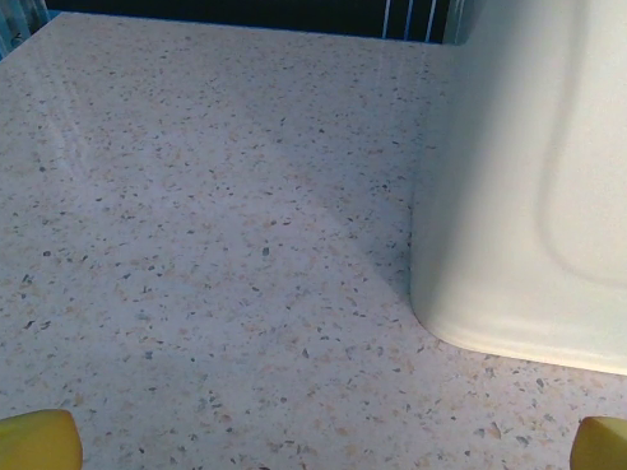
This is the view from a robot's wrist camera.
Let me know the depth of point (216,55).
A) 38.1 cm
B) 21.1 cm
A

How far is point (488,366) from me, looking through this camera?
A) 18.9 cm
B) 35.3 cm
A

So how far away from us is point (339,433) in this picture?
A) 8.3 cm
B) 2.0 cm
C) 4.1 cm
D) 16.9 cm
D

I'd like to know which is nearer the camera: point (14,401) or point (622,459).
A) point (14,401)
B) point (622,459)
B

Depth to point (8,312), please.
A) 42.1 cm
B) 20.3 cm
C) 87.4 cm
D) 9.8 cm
B

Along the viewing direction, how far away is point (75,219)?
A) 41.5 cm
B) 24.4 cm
B

